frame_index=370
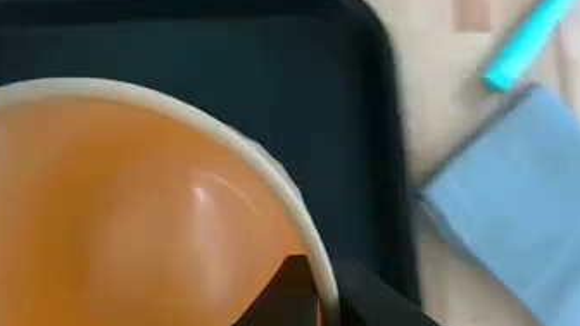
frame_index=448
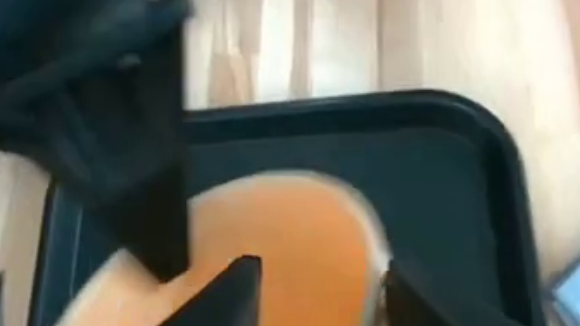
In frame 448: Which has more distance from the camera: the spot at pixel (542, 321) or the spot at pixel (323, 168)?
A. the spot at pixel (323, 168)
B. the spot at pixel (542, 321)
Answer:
A
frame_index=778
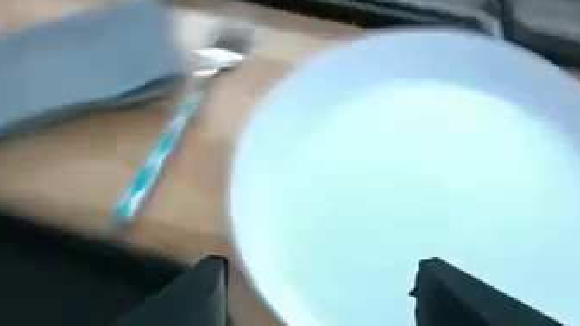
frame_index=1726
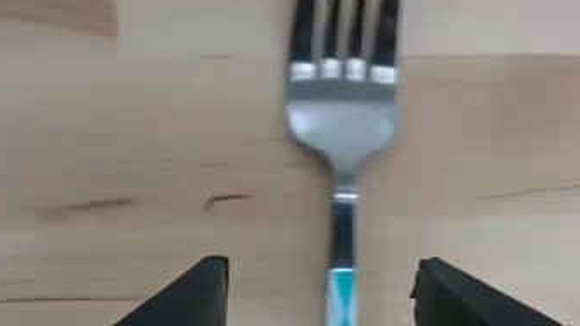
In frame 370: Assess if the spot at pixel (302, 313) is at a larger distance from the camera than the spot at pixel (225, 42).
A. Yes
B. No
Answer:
B
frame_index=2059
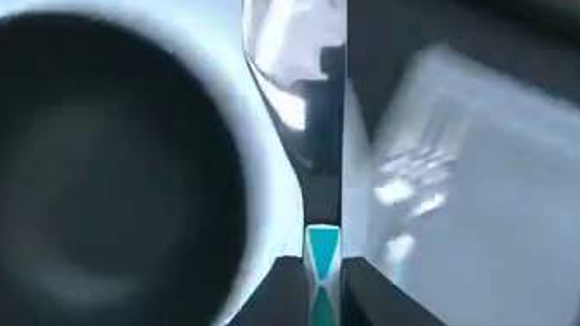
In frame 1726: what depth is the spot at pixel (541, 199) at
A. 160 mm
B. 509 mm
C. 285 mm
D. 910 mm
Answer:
A
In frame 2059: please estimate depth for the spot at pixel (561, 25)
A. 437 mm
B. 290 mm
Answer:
B
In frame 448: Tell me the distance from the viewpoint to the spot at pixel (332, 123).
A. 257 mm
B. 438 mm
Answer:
B
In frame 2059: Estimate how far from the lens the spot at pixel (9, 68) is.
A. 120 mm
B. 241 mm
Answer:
B
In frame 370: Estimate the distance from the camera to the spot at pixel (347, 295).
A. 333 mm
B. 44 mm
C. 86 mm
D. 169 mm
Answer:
C
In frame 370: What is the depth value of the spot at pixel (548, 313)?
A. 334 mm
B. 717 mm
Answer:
A
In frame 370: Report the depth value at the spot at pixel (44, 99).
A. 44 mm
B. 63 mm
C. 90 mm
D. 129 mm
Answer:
C
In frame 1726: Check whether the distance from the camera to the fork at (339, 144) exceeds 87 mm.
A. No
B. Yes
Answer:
B
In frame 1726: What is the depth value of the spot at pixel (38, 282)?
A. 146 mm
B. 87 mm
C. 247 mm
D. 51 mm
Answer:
A
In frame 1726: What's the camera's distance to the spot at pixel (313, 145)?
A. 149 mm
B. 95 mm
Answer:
A
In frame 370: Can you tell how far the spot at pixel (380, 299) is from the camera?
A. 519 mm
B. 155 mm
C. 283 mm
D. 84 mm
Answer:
D
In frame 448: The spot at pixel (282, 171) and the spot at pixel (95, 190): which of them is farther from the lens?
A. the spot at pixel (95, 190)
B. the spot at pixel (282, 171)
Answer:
B
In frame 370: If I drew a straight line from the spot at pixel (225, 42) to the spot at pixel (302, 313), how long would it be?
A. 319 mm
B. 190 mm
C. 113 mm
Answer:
A
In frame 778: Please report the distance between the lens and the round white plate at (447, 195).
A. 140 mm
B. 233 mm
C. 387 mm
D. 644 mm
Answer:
C
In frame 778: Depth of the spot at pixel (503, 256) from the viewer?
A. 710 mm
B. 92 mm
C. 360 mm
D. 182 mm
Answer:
C
